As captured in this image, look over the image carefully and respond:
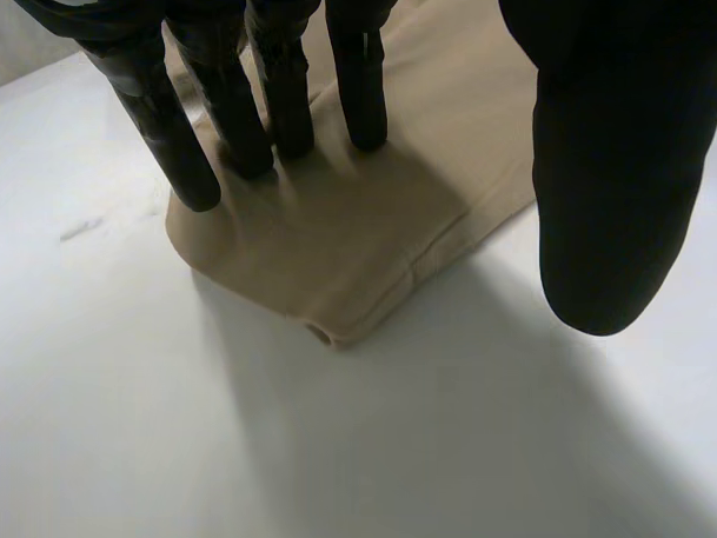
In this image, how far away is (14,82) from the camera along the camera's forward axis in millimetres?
674

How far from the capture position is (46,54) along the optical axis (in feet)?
2.213

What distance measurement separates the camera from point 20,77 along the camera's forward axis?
68.1cm

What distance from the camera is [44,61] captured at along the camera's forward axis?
2.223 ft
